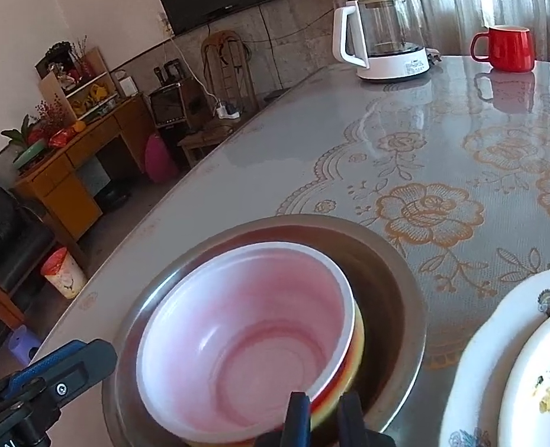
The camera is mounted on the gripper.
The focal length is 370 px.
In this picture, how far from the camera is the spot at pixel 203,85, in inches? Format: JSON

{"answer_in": 94.3}

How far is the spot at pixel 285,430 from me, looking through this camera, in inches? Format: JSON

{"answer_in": 3.4}

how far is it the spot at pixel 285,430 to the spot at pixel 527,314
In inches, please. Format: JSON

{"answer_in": 4.9}

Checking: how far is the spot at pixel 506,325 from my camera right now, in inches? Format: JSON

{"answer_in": 5.2}

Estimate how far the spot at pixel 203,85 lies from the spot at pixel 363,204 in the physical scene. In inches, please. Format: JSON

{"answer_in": 93.3}

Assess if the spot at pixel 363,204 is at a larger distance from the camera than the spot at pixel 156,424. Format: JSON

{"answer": true}

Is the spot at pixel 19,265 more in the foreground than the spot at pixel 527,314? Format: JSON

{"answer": false}

